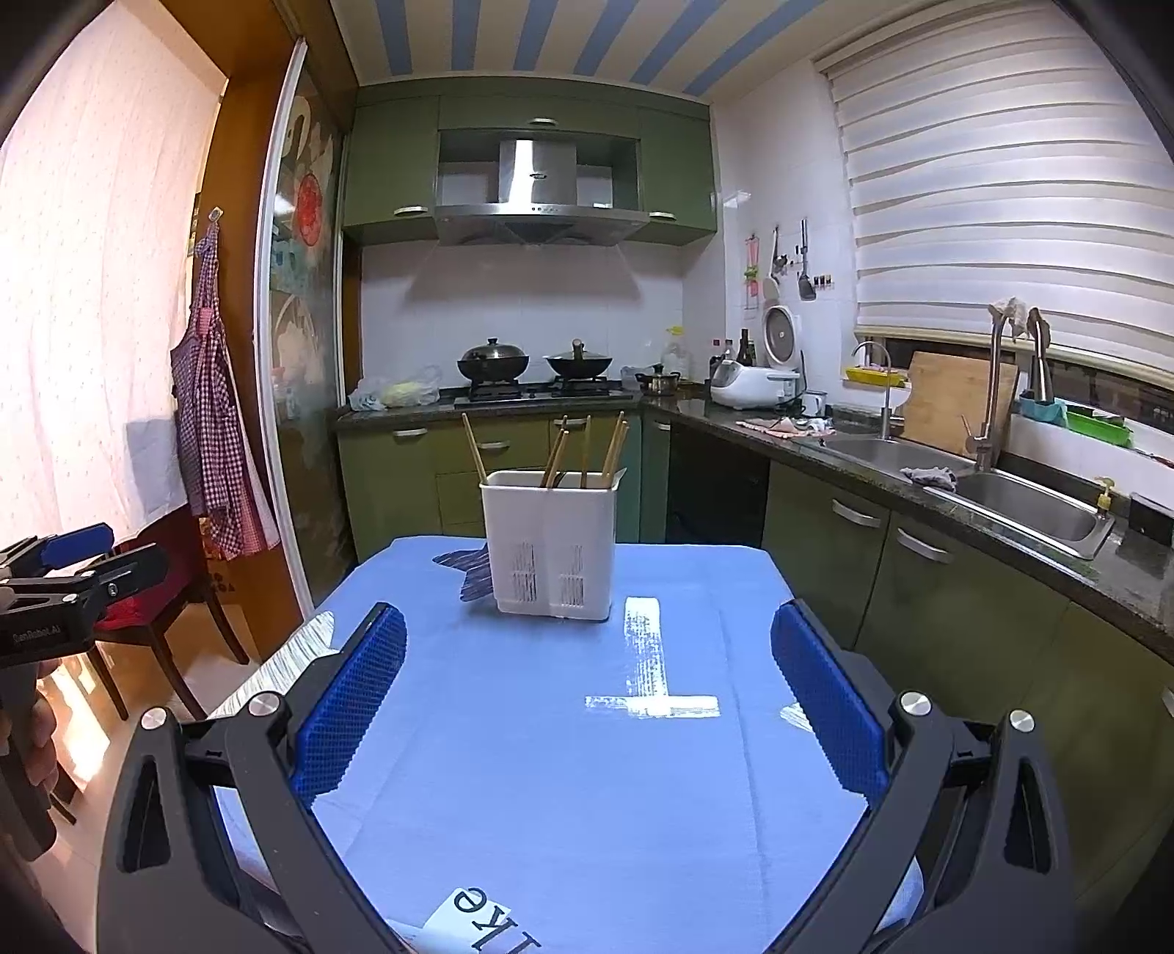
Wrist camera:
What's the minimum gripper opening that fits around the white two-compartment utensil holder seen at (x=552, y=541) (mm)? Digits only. 140
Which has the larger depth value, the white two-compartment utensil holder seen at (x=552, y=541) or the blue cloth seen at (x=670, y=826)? white two-compartment utensil holder
